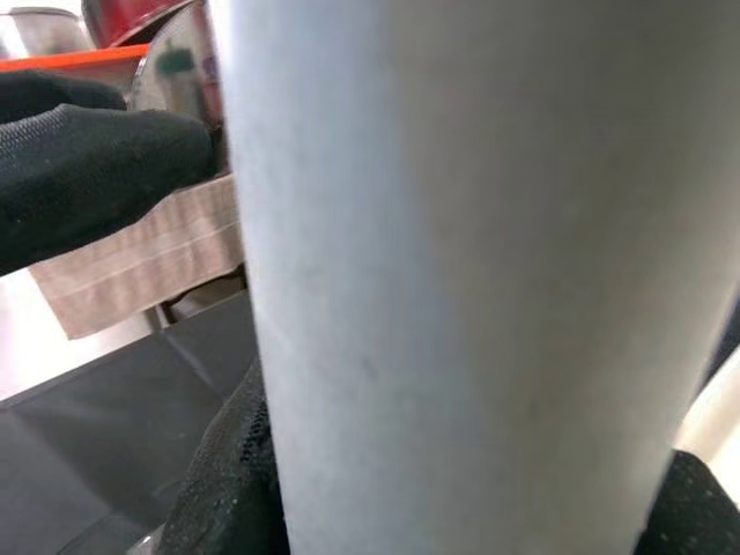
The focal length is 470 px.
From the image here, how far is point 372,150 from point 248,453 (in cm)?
4.4

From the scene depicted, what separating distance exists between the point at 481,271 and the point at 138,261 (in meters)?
0.884

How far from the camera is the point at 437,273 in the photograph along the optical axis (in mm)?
44

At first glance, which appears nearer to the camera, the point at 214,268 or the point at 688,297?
the point at 688,297

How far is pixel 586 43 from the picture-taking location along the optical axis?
0.119ft

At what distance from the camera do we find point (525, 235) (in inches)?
1.66

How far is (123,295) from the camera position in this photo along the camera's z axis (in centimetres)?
82.2

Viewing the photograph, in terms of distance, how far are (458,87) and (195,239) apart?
2.974 feet

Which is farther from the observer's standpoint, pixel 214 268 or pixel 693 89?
pixel 214 268

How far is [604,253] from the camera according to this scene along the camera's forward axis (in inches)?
1.69

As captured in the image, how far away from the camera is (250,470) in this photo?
0.201ft

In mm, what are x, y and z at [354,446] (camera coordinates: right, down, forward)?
(-2, 20, 55)

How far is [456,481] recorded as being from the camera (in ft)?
0.175

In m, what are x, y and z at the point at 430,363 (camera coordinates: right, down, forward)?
(0.006, 0.009, 0.048)

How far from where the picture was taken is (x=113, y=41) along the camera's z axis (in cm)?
82.8

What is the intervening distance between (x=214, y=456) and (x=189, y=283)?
88.4 cm

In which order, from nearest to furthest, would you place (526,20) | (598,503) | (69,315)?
(526,20) < (598,503) < (69,315)

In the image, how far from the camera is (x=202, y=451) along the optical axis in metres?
0.064

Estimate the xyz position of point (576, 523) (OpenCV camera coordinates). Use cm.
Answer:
(2.5, 3.0, 5.7)

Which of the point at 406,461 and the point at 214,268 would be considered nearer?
the point at 406,461

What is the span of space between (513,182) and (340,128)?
1.6cm

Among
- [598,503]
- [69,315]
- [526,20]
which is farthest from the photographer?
[69,315]
